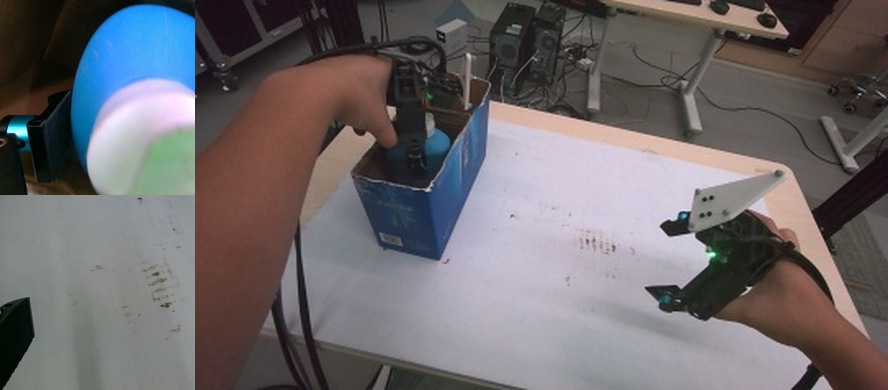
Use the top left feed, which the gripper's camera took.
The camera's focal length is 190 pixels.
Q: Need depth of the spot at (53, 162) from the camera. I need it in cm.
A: 7.9 centimetres
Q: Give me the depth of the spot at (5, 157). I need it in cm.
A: 6.3 centimetres
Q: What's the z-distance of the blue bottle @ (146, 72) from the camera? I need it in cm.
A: 6.2 centimetres
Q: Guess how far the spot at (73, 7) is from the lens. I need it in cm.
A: 20.4 centimetres
